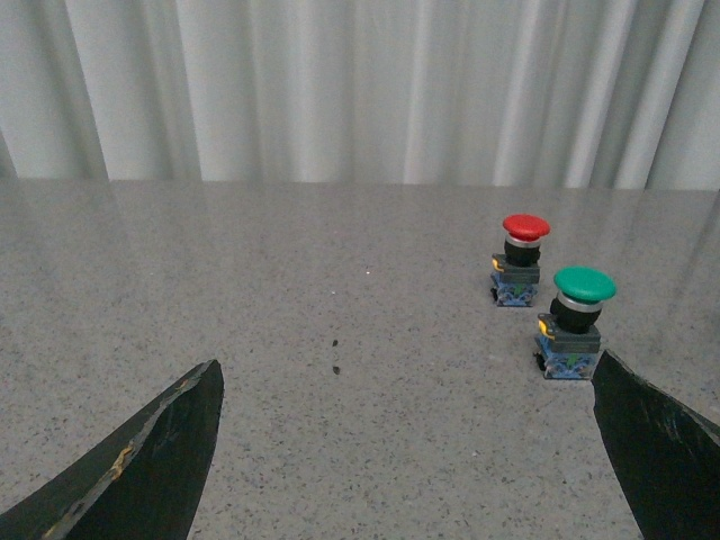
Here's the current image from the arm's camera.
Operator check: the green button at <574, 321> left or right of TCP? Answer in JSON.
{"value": "right"}

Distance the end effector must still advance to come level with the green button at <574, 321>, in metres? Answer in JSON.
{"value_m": 0.167}

